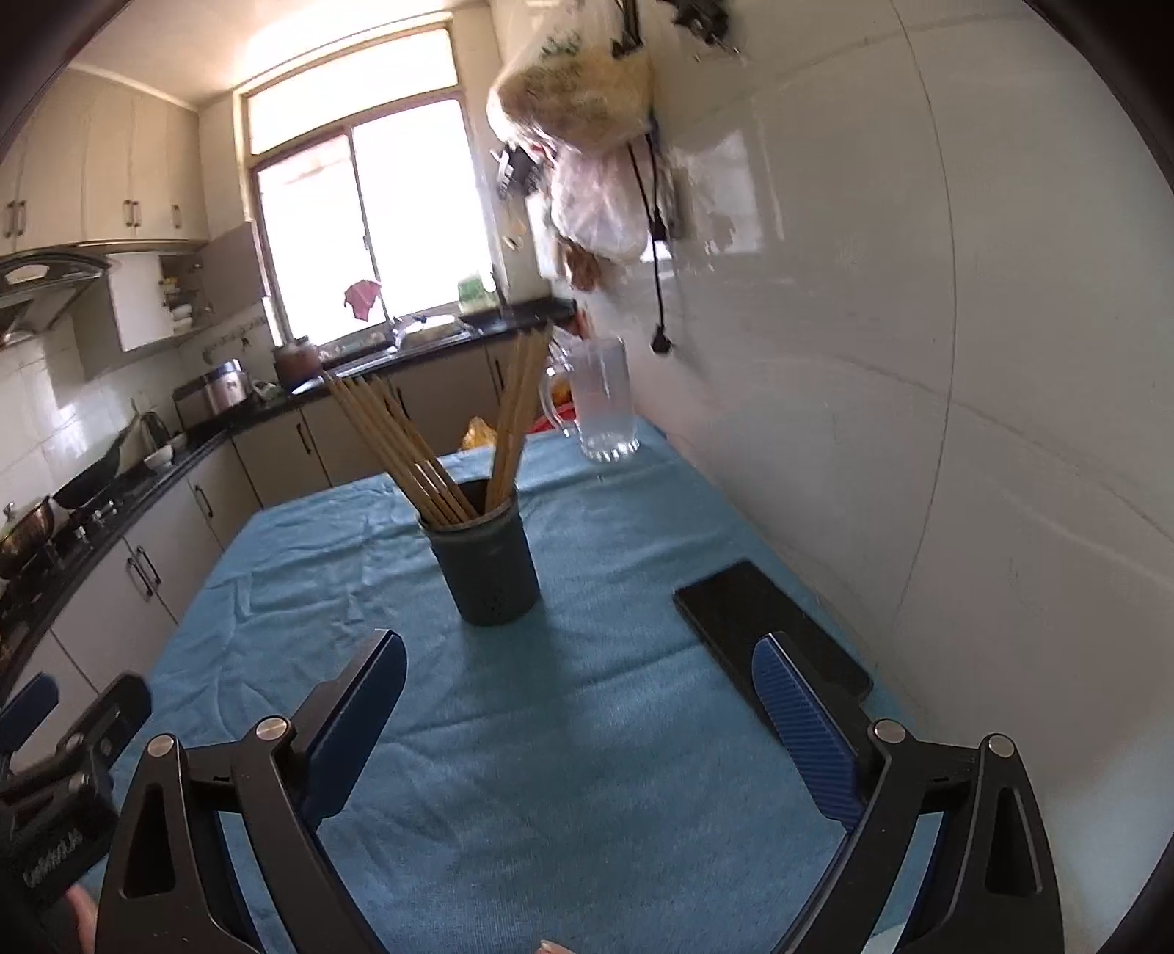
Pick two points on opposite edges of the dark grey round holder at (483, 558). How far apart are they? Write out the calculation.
True size ≈ 7.1 cm
Edge pixels: (445, 579), (530, 552)
Size in the image = sqrt((530 - 445)^2 + (579 - 552)^2) = 89 px
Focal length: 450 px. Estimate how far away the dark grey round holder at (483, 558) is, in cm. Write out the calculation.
Depth = focal length * true size / size in the image = 450 * 7.1 / 89 = 35.9 cm
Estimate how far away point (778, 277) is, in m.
0.415
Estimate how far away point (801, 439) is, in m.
0.474
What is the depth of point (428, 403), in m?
1.529
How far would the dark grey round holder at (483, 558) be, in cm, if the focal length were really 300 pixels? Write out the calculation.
Depth = focal length * true size / size in the image = 300 * 7.1 / 89 = 23.9 cm
